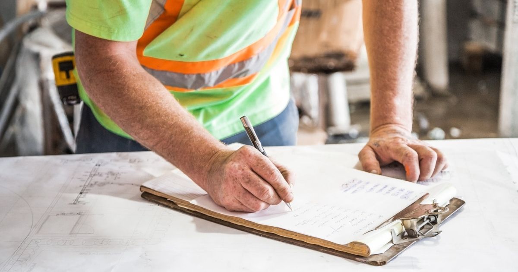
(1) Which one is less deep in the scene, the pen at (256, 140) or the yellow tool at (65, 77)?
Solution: The pen
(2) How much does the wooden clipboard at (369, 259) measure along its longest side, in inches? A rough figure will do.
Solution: 11 inches
